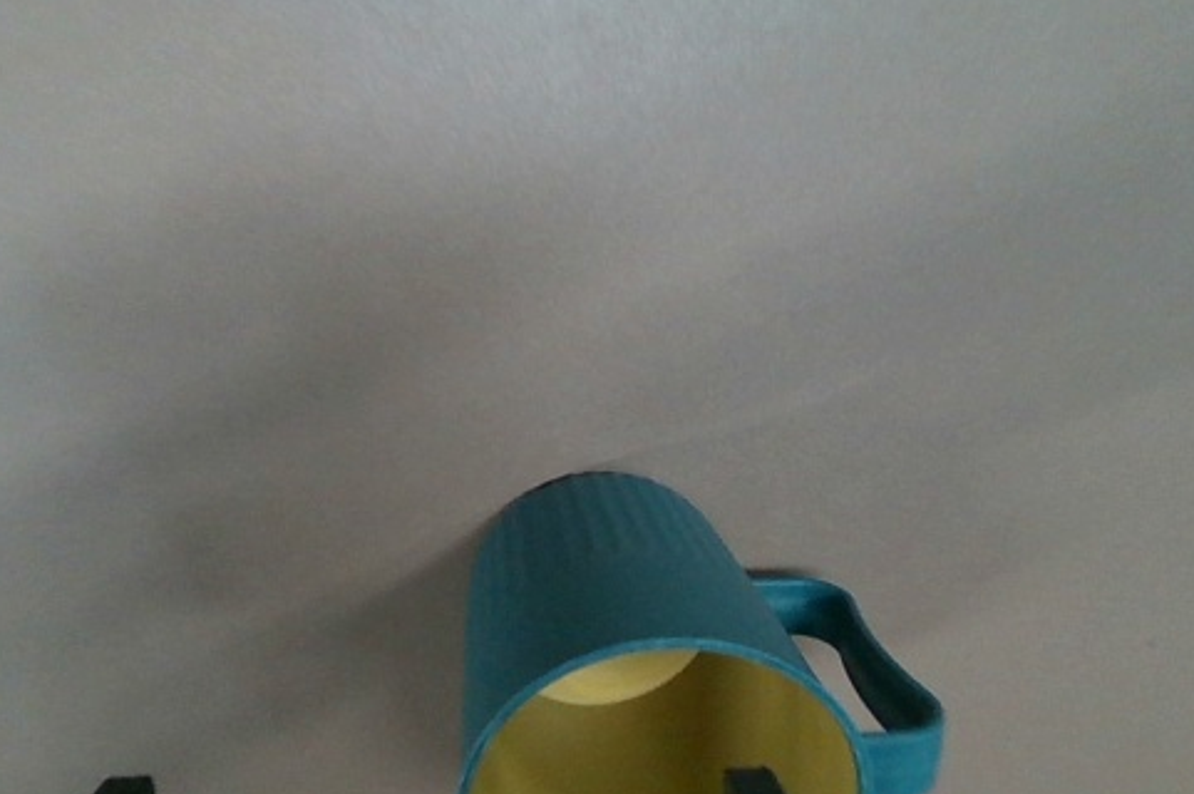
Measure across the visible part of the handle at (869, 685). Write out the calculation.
Actual span ≈ 6.6 cm
Edges: (810, 578), (928, 791)
Apparent span = √((928 − 810)² + (791 − 578)²) = 244 px
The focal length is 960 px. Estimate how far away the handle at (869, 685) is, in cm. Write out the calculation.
Distance from the camera = focal length × actual span / apparent span = 960 × 6.6 / 244 = 26.0 cm
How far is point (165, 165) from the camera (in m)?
0.24
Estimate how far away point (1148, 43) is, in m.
0.24
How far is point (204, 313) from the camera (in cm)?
25.4
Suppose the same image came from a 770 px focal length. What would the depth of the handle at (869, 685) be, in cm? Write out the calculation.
Distance from the camera = focal length × actual span / apparent span = 770 × 6.6 / 244 = 20.8 cm
